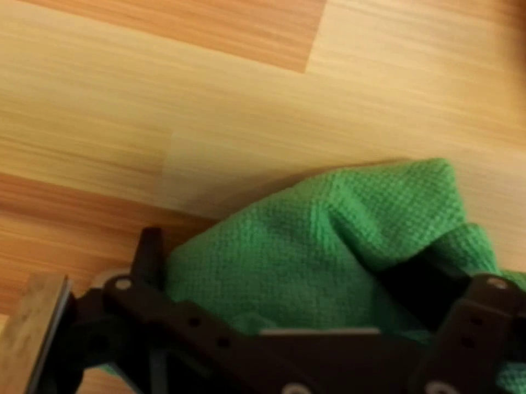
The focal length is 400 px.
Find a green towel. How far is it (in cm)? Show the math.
Location: (270, 270)
Opposite edges: (166, 278), (490, 243)
Span in pixels = √((490 - 166)² + (278 - 243)²) = 326 px
True span ≈ 10.7 cm
Depth = focal length · true span / span in pixels = 400 · 10.7 / 326 = 13.1 cm
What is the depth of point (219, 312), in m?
0.134
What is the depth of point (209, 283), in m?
0.135
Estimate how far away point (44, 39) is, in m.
0.138
